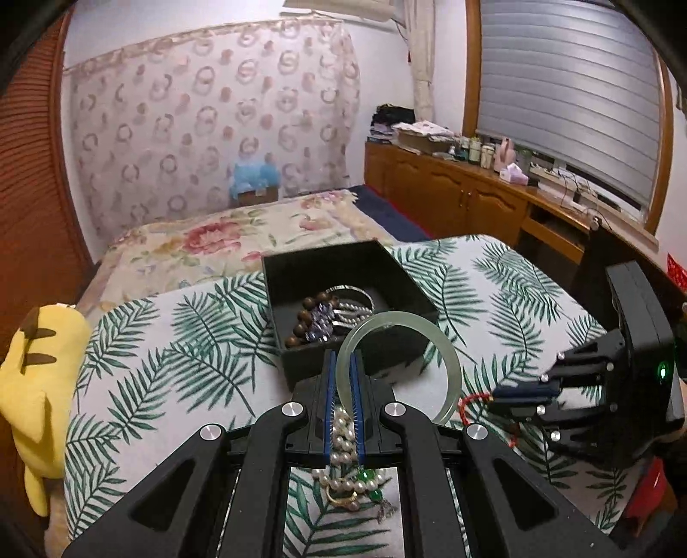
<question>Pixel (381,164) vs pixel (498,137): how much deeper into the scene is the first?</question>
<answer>~0.56 metres</answer>
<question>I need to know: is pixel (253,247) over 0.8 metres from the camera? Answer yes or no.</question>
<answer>yes</answer>
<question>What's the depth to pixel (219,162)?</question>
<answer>~1.63 metres</answer>
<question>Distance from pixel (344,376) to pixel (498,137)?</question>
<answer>~2.01 metres</answer>
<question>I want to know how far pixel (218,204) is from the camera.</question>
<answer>~1.79 metres</answer>
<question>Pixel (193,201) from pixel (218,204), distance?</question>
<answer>~0.20 metres</answer>
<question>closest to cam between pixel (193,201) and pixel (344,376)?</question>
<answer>pixel (344,376)</answer>
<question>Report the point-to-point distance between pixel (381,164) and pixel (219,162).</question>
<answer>~1.27 metres</answer>
